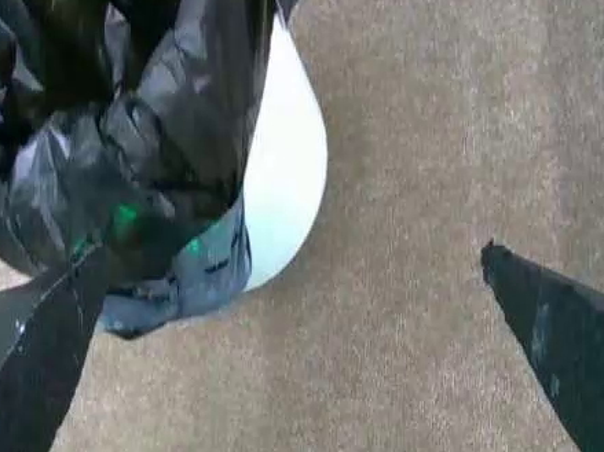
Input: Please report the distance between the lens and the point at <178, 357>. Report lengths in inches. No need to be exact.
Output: 19 inches.
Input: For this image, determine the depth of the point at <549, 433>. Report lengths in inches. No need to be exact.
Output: 16 inches.
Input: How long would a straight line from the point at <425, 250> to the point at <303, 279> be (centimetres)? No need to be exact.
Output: 13 centimetres.
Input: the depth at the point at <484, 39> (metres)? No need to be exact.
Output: 0.53 metres.
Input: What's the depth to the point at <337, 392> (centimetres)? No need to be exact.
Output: 44 centimetres.
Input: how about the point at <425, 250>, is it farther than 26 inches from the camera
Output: No.
